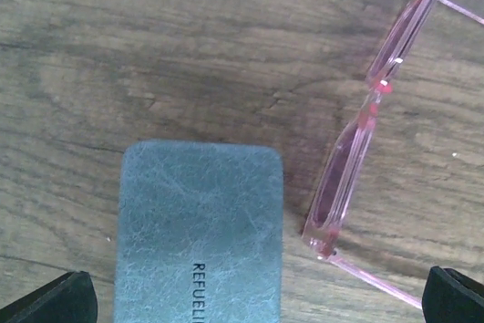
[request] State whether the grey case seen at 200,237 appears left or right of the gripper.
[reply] left
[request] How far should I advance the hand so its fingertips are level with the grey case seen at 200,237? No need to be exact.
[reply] 43 millimeters
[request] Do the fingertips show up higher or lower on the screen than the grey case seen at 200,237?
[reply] lower
